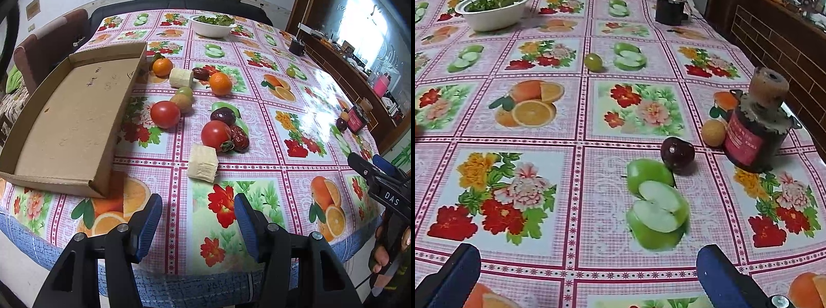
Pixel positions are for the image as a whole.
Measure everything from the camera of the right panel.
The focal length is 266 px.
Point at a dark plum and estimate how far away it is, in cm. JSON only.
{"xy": [677, 155], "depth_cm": 20.4}
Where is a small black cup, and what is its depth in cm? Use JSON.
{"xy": [671, 8], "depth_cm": 44.1}
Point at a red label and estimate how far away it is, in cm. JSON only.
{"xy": [747, 145], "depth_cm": 20.3}
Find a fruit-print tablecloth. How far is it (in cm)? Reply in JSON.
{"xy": [580, 115], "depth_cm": 26.4}
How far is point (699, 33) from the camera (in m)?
0.440
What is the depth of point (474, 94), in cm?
29.0
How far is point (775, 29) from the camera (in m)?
0.723
